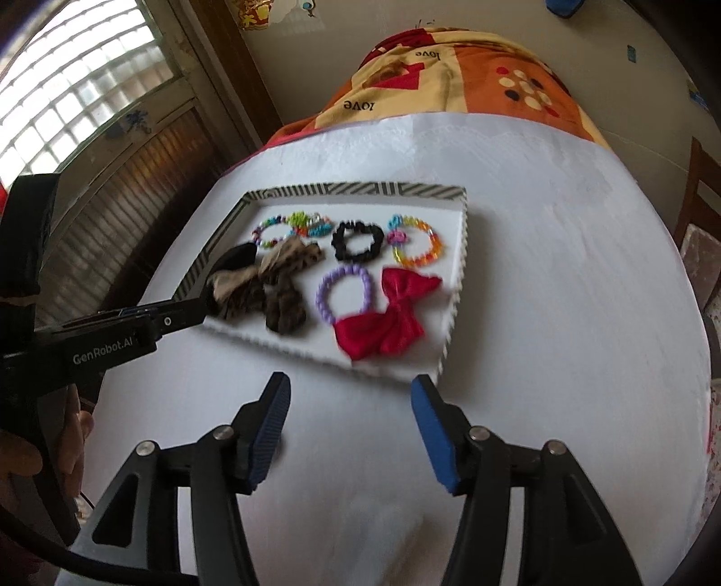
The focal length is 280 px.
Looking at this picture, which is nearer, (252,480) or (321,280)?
(252,480)

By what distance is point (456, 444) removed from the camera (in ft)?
0.235

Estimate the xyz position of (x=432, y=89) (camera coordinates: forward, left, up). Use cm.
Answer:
(33.4, -14.0, 35.9)

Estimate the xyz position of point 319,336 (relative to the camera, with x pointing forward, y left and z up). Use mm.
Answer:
(263, 28, -28)

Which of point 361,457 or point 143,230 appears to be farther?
point 143,230

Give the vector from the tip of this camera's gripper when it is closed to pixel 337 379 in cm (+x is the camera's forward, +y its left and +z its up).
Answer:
(10.7, 1.0, -2.6)

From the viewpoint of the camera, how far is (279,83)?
594 mm

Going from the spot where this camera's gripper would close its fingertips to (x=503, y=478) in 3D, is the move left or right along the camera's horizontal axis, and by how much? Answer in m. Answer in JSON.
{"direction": "right", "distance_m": 0.040}

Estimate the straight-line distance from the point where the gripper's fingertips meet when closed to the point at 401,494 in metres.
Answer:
0.120

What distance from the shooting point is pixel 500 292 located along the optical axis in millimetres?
237

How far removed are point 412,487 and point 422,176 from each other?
0.343 meters

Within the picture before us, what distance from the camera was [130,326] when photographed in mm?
97

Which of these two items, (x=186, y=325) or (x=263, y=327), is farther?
(x=263, y=327)

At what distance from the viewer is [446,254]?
276 mm

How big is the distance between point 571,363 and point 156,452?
28.3cm

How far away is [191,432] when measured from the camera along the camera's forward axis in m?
0.241

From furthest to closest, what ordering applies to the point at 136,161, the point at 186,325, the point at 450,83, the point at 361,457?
the point at 136,161 → the point at 450,83 → the point at 361,457 → the point at 186,325

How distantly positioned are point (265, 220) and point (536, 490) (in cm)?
42.8

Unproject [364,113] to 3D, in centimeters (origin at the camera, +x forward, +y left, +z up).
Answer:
(38.7, -2.8, 33.3)

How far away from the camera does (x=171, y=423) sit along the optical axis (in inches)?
9.92

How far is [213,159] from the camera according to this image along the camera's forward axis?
0.595m

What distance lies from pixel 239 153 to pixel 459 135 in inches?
24.85

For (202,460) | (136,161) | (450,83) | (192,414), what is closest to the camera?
(202,460)

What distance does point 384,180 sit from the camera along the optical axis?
1.111 ft

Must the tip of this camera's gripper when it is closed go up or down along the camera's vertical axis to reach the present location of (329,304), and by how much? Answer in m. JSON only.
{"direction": "up", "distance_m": 0.040}

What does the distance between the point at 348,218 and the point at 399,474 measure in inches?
11.60

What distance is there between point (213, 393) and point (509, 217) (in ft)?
1.296
